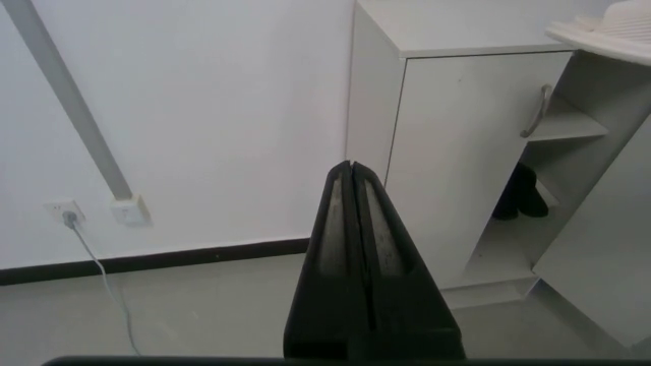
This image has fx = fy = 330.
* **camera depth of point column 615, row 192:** 770 millimetres
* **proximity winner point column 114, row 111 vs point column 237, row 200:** point column 114, row 111
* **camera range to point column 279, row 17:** 697 millimetres
